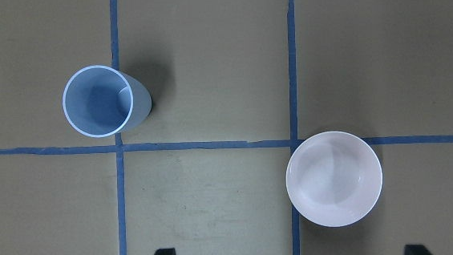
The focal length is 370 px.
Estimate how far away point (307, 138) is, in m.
0.506
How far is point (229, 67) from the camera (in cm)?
50.6
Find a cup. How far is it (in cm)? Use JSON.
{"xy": [106, 102], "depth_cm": 49.2}
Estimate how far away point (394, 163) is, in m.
0.503
